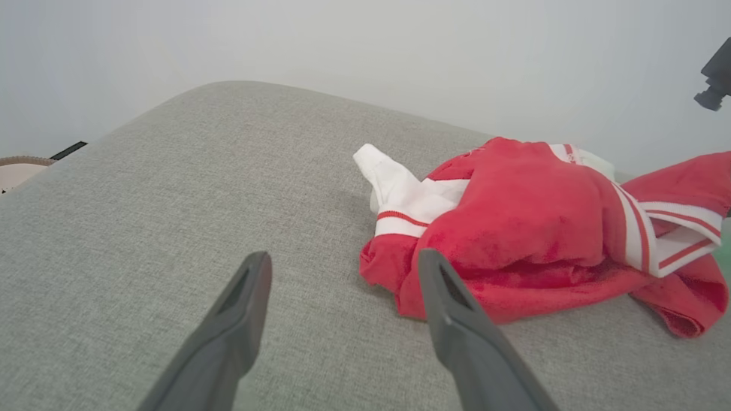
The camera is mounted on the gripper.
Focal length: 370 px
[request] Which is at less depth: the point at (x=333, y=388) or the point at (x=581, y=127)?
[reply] The point at (x=333, y=388).
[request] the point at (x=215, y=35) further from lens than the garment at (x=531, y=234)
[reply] Yes.
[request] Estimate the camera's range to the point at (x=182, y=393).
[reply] 2.4 inches.
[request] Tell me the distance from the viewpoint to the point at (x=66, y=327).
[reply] 7.0 inches.
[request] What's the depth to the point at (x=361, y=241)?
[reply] 9.5 inches.
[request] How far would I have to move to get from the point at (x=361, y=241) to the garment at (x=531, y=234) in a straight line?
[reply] 4.1 inches.
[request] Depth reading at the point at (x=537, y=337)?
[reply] 8.1 inches.
